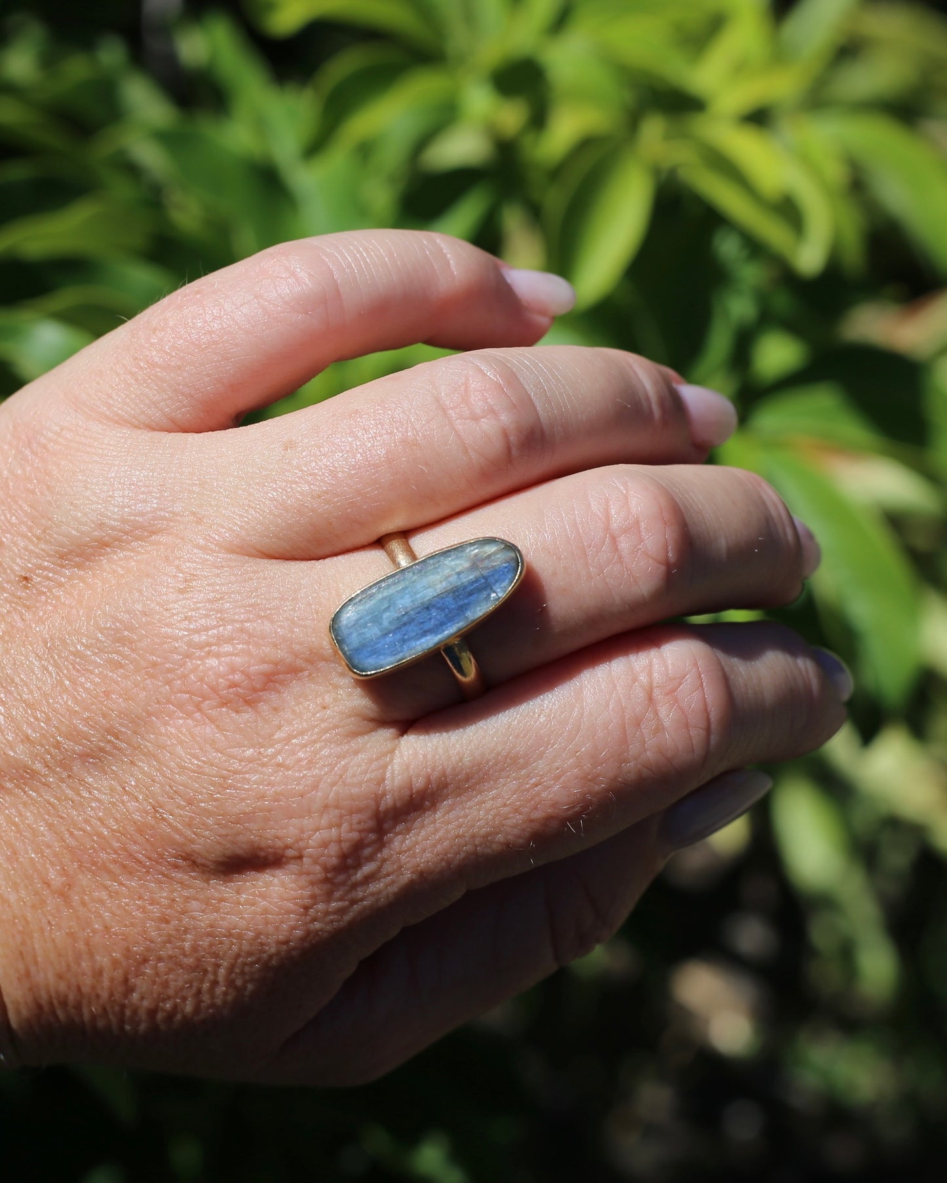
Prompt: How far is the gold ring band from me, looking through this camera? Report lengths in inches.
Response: 6.8 inches.

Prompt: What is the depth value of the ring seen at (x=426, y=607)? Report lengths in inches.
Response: 6.7 inches.

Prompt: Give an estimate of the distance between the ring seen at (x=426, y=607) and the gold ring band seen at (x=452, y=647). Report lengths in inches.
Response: 0.2 inches.

